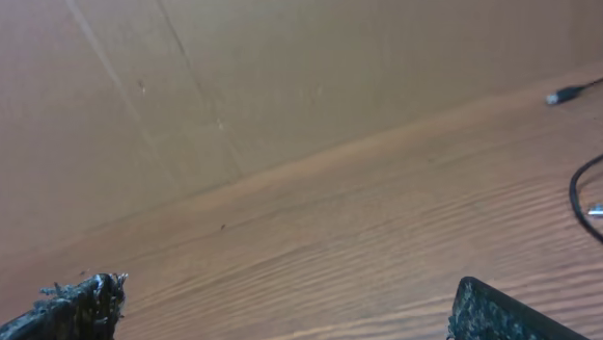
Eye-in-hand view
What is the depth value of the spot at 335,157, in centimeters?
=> approx. 59.5 centimeters
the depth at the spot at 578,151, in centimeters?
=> approx. 38.7 centimeters
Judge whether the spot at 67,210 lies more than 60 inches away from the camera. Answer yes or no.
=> no
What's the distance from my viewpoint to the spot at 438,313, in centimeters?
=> approx. 27.7 centimeters
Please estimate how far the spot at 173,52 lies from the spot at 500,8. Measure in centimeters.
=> approx. 54.0 centimeters
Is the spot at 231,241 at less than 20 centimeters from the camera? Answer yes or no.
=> no
